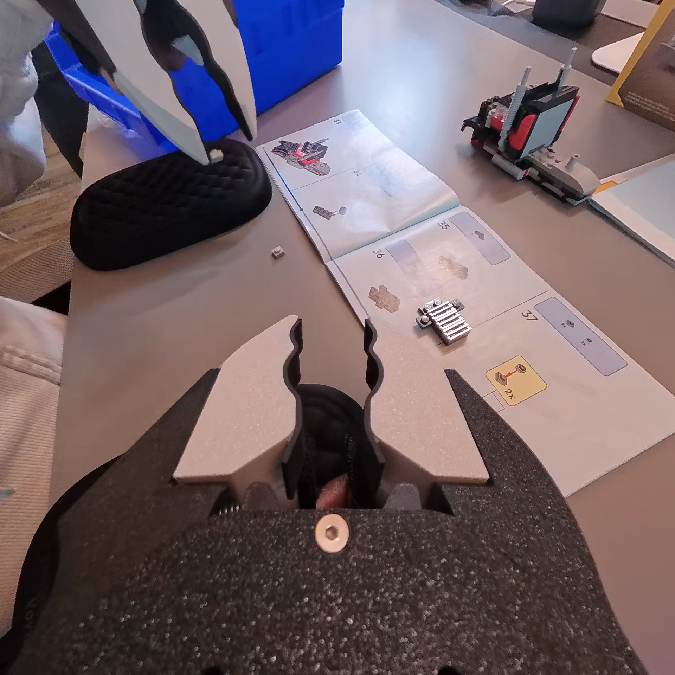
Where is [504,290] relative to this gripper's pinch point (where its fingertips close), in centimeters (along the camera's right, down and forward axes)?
(11.7, -2.4, 5.0)

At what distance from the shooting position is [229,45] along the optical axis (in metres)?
0.17

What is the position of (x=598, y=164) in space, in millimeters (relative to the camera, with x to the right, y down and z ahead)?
(224, -149, 243)

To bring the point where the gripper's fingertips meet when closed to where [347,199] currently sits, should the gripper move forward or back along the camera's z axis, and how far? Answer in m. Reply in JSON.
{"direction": "forward", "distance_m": 0.111}

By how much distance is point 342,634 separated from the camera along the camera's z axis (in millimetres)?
40

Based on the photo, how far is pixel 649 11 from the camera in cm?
36.5

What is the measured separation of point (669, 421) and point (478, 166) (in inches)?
9.17

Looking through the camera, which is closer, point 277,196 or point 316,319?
point 316,319

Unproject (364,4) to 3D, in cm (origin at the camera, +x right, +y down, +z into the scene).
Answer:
(4.6, -57.7, 49.0)

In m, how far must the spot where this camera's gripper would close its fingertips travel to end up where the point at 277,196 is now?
0.19

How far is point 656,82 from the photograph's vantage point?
0.25 metres

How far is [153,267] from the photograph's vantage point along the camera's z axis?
242 millimetres

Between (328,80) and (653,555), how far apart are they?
1.709 feet

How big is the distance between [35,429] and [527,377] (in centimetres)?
30.0

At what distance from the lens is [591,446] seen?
146 mm

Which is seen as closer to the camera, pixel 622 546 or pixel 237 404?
pixel 237 404

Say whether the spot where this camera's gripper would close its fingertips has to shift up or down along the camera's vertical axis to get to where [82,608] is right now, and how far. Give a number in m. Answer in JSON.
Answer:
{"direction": "down", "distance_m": 0.051}

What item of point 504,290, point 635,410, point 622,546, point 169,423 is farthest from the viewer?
point 504,290

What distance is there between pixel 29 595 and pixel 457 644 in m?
0.19

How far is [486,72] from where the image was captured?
0.34 metres

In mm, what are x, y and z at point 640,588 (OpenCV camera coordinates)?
(128, 106, 119)

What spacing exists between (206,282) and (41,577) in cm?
18.5

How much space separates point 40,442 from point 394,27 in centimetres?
64.8

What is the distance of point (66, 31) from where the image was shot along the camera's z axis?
5.77 inches

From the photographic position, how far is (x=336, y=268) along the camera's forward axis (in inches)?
8.64

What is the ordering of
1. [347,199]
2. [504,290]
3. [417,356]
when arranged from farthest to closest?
[347,199] > [504,290] > [417,356]

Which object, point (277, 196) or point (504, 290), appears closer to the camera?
point (504, 290)
